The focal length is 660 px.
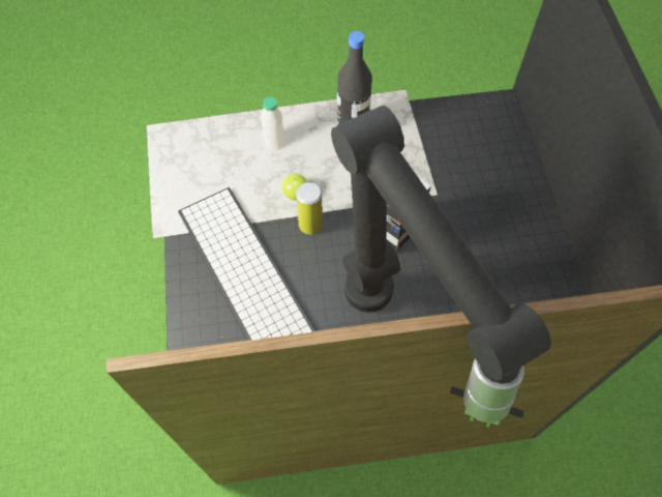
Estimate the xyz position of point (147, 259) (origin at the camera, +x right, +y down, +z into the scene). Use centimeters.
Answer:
(-60.7, 3.6, 217.0)

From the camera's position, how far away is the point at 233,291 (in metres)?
1.373

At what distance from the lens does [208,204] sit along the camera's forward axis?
1.474m

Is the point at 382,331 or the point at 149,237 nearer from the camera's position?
the point at 382,331

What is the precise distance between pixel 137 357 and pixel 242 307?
0.418 metres

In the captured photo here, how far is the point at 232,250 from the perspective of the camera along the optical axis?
141.9 cm

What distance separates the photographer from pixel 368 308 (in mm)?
1344

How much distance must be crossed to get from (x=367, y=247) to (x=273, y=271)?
0.932 feet

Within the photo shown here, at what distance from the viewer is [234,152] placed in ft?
5.129

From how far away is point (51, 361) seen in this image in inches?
78.90

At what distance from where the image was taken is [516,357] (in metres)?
0.890

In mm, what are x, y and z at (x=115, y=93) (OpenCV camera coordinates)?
(-824, -591, 2509)

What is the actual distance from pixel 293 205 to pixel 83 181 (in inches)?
45.25

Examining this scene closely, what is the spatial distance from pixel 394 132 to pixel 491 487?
49.09 inches

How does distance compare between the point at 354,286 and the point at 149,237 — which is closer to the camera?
the point at 354,286

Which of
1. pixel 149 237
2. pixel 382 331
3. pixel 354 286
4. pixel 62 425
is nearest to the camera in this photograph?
pixel 382 331

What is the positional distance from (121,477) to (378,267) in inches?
42.86

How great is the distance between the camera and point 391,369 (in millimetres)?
1118

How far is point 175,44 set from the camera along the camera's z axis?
263.1 cm

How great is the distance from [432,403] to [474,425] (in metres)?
0.307

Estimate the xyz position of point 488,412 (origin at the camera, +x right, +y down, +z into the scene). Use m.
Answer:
(0.245, 0.255, 1.020)

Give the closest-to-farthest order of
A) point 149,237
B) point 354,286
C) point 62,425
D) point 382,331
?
1. point 382,331
2. point 354,286
3. point 62,425
4. point 149,237

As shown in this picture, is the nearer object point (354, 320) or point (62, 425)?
point (354, 320)
